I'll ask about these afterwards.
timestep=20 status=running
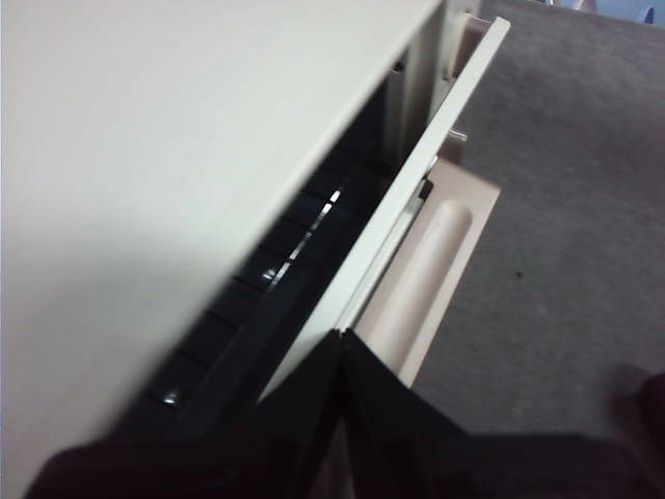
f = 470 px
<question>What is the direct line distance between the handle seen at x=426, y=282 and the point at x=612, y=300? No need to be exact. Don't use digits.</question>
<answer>Nine inches</answer>
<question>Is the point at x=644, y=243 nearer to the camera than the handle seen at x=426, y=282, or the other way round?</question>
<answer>The handle seen at x=426, y=282</answer>
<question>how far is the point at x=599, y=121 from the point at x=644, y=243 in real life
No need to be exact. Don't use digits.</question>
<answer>Five inches</answer>
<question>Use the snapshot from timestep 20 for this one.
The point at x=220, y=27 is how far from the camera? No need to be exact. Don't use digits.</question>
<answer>Seven inches</answer>
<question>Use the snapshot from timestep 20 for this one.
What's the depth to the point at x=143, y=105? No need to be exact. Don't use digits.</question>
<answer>Six inches</answer>
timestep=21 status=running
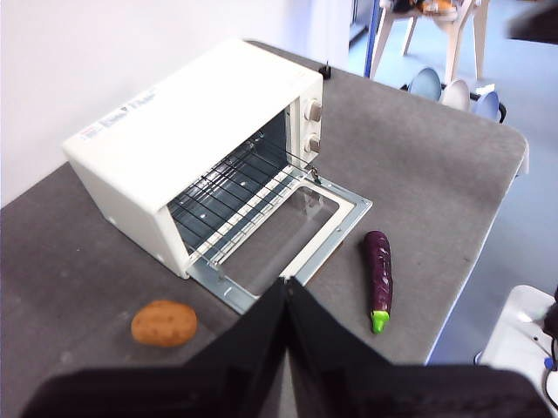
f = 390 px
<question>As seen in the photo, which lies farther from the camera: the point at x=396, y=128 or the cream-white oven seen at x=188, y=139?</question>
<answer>The point at x=396, y=128</answer>
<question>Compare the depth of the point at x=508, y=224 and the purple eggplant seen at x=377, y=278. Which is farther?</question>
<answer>The point at x=508, y=224</answer>
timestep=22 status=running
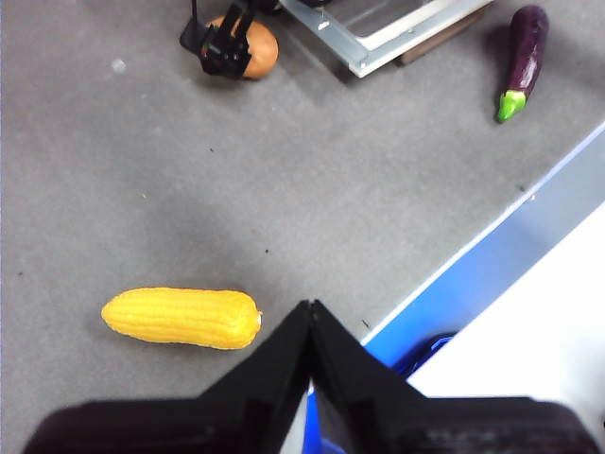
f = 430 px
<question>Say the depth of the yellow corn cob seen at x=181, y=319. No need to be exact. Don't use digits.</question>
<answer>Fourteen inches</answer>
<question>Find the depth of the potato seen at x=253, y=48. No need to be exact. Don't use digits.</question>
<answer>Eighteen inches</answer>
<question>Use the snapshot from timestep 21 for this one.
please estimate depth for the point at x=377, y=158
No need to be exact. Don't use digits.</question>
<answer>Thirty-two inches</answer>
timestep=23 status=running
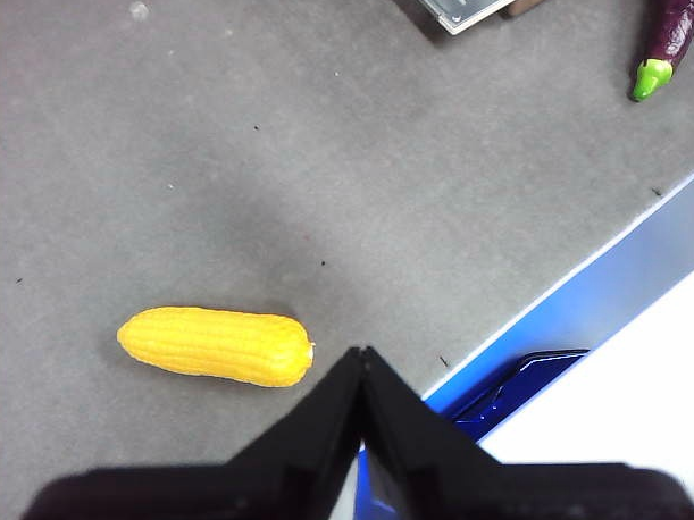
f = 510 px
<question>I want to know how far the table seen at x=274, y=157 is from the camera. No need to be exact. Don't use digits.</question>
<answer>Seventeen inches</answer>
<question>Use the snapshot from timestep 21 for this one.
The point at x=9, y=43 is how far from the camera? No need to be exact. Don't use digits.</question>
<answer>Twenty-five inches</answer>
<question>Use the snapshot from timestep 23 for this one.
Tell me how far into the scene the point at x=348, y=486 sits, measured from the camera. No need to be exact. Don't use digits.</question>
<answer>Four inches</answer>
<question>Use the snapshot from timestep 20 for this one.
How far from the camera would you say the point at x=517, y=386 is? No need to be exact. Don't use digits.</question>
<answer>Twelve inches</answer>
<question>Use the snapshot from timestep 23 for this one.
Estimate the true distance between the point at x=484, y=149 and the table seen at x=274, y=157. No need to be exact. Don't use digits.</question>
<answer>Seven inches</answer>
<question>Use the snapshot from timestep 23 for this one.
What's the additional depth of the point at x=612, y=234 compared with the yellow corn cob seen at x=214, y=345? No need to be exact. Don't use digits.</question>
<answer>Two inches</answer>
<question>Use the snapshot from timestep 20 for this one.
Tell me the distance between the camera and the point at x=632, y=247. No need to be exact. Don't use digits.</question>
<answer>Fourteen inches</answer>
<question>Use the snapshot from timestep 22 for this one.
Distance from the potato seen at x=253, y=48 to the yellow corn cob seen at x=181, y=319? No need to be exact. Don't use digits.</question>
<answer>Twelve inches</answer>
